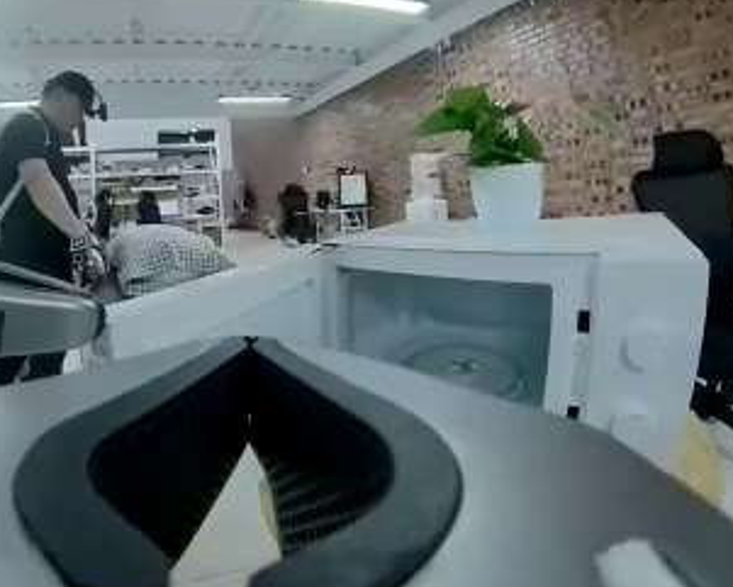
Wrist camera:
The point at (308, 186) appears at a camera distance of 5149 mm.
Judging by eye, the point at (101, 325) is 154 mm from the camera.
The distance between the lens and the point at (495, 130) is 437 mm.
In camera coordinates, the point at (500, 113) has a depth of 426 mm.
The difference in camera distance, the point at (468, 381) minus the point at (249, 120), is -3874 mm.
